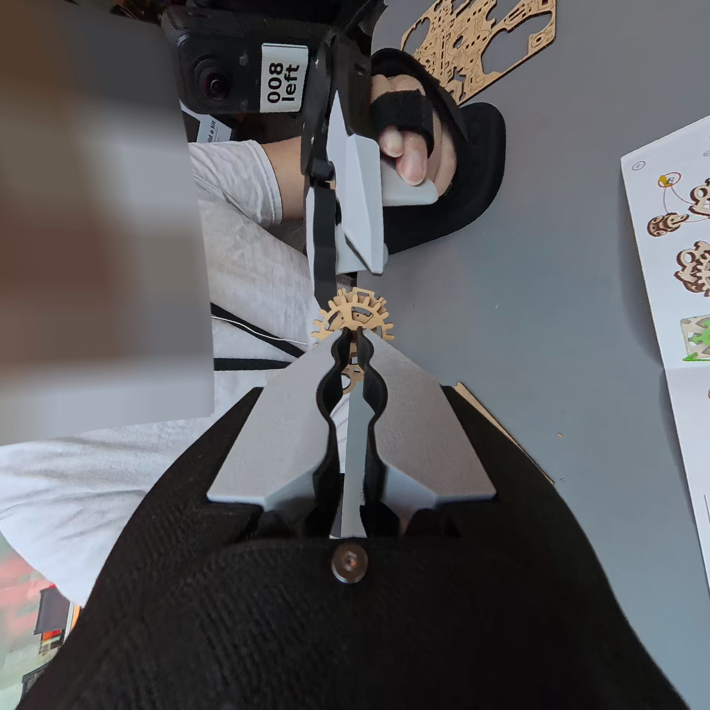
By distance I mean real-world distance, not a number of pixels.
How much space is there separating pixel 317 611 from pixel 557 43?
16.33 inches

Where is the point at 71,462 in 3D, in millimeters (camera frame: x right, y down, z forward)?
(-250, 95, 263)

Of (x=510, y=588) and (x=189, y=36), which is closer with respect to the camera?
(x=510, y=588)

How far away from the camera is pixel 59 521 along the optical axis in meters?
0.26

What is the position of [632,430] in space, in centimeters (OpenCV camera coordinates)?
(17.9, 4.8, 19.1)

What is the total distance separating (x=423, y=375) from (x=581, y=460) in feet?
0.61

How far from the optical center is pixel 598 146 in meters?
0.23

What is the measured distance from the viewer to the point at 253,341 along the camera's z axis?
362 millimetres

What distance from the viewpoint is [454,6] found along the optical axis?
1.146 feet

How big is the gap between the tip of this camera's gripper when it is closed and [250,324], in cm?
24.7

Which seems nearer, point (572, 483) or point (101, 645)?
point (101, 645)

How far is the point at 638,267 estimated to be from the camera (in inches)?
7.86

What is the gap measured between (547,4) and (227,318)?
16.83 inches

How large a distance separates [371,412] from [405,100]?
0.29 metres

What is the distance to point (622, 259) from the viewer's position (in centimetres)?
20.6

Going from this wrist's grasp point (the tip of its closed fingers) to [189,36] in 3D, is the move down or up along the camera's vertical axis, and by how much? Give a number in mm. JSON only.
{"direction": "up", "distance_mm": 151}

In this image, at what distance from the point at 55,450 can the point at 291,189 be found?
0.39 meters

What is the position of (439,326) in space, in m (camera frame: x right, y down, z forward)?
(0.088, -0.030, 0.309)

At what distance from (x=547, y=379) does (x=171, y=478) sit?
0.25 metres

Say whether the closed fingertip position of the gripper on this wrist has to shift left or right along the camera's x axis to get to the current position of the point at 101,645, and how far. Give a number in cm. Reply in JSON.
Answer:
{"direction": "left", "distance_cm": 3.6}

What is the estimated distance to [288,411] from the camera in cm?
8.6

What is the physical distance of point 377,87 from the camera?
0.17 m

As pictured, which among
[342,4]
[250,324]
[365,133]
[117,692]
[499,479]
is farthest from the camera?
[342,4]

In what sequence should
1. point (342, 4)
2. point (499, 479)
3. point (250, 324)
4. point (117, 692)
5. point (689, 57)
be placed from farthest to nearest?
1. point (342, 4)
2. point (250, 324)
3. point (689, 57)
4. point (499, 479)
5. point (117, 692)

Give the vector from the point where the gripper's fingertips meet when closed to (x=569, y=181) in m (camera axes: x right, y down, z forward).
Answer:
(0.172, -0.125, 0.083)

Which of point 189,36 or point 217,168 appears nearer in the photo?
point 189,36

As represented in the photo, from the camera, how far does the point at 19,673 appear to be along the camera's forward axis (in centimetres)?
283.0
